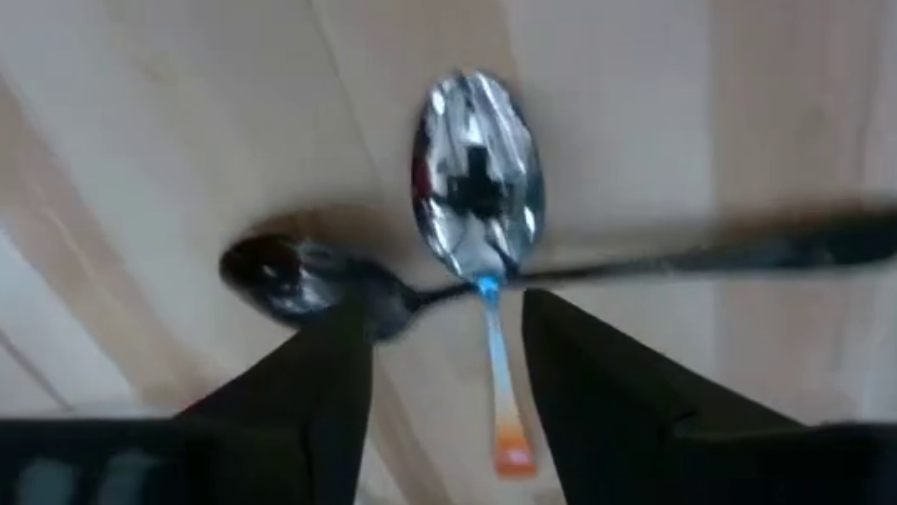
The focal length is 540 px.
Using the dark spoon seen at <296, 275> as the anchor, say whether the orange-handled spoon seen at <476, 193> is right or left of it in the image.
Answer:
right
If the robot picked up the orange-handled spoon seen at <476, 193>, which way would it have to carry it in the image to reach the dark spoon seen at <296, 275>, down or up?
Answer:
down
